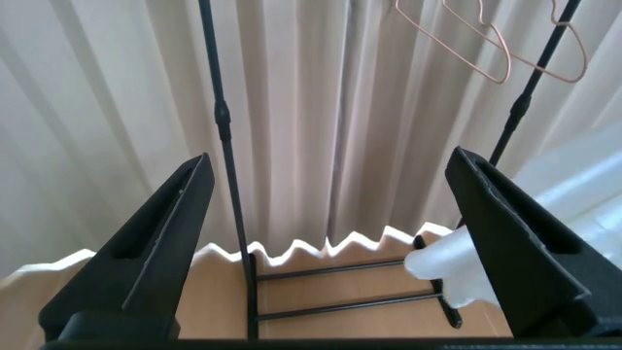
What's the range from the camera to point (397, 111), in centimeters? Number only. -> 99.1
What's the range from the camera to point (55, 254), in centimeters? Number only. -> 130.3
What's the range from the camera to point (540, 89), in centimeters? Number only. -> 104.3
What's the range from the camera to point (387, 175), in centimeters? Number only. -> 117.6
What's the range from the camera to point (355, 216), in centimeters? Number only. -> 138.2
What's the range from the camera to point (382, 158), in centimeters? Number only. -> 114.0
